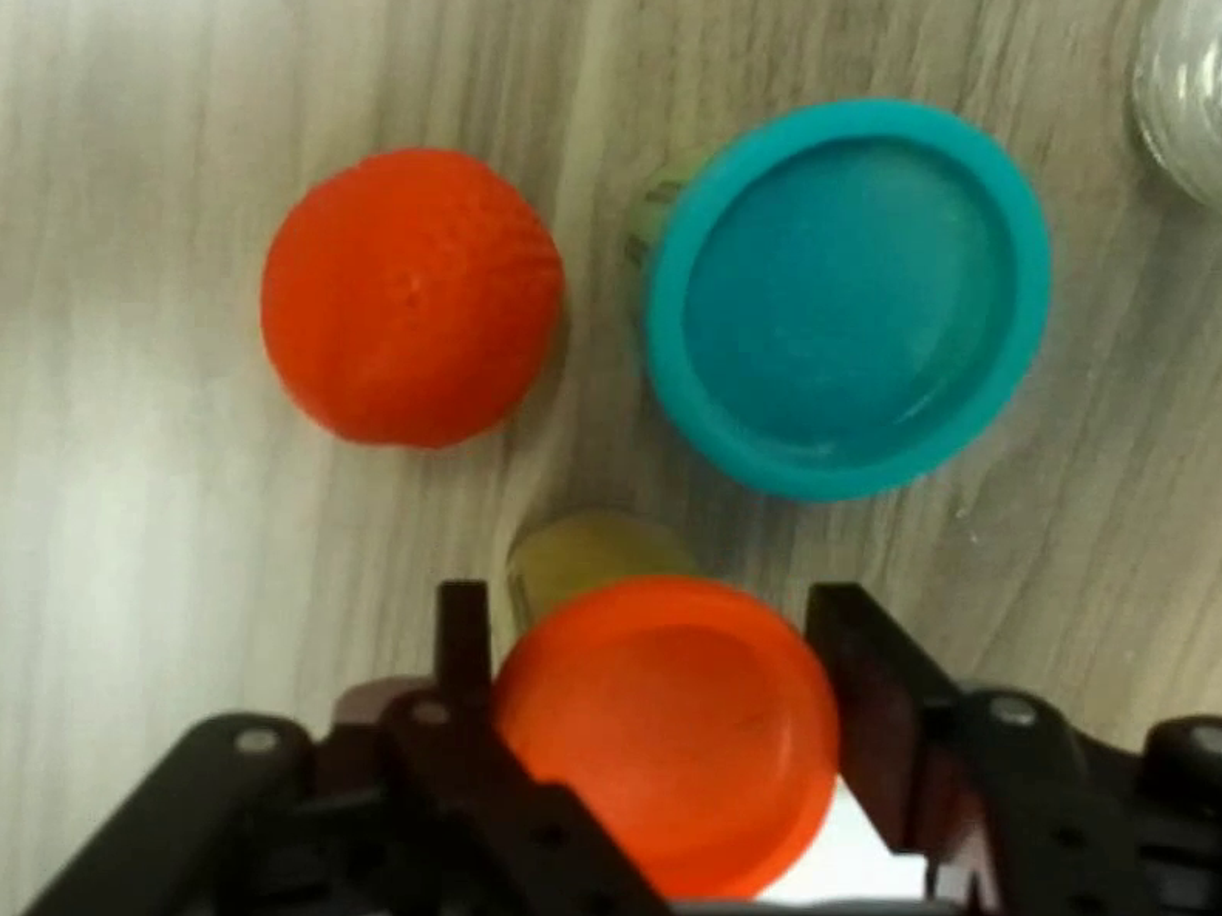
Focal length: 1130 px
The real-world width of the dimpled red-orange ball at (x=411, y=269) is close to 0.042 m.
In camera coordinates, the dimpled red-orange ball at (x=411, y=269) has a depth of 0.149 m.
